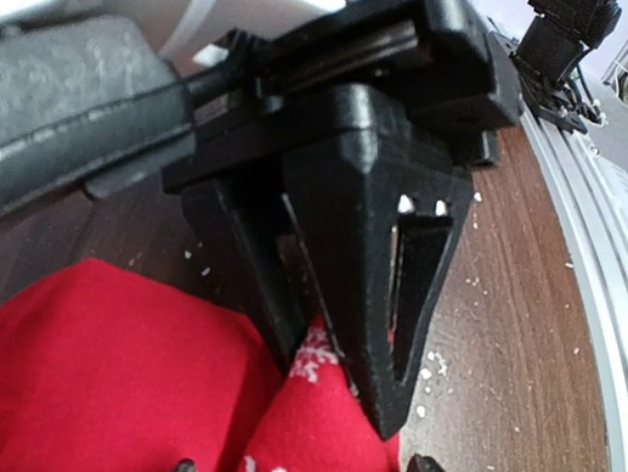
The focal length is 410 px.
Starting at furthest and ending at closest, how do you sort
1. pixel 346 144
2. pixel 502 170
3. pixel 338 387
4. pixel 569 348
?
pixel 502 170, pixel 569 348, pixel 338 387, pixel 346 144

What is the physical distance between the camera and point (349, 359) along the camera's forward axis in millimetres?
92

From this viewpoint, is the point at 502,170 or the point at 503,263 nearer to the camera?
the point at 503,263

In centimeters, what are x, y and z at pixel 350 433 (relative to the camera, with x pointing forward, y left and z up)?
(8.9, -0.9, -4.7)

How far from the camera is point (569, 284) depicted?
0.640ft

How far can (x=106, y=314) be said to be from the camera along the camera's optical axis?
4.59 inches

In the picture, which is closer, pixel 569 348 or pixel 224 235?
pixel 224 235

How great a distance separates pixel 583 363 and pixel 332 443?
150 millimetres

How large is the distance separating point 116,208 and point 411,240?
11.5 cm

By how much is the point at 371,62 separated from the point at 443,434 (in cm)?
12.0

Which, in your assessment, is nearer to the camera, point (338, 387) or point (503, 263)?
point (338, 387)

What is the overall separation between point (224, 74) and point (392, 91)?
0.122 feet

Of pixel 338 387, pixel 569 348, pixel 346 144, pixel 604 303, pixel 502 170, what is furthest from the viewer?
pixel 502 170

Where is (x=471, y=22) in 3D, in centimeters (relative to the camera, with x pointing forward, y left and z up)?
(6.5, -2.9, 3.9)

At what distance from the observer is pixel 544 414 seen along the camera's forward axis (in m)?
0.14

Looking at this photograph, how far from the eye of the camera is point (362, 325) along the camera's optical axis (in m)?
0.09

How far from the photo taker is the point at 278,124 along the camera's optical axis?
3.26 inches

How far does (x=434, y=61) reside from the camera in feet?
0.24

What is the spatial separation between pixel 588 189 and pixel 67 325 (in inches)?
13.44

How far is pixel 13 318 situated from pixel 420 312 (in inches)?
4.92

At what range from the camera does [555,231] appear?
221mm

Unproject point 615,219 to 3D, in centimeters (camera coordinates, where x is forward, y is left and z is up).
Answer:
(25.7, -23.1, 1.7)

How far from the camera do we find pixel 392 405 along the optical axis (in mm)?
99
